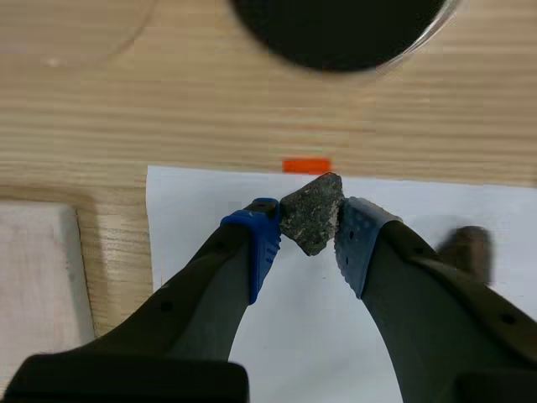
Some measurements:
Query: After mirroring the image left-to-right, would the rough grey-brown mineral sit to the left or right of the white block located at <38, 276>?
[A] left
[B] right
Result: A
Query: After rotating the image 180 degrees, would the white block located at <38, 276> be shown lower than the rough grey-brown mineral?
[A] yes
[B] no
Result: B
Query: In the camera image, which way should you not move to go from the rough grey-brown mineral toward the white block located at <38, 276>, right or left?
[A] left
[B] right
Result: B
